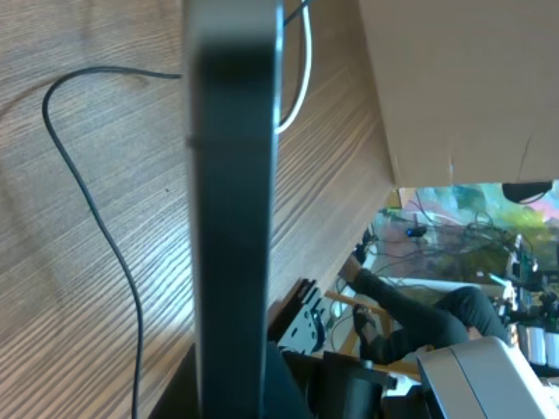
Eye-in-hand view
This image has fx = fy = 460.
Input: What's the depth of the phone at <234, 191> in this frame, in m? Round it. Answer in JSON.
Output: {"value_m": 0.05}
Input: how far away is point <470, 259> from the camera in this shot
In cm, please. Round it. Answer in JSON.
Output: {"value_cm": 245}
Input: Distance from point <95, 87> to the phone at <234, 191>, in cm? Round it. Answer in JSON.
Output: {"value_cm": 38}
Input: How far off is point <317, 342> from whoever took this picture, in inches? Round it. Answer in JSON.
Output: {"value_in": 25}
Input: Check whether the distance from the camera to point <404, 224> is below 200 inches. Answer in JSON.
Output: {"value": true}
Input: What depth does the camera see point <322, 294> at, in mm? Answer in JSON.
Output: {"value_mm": 708}
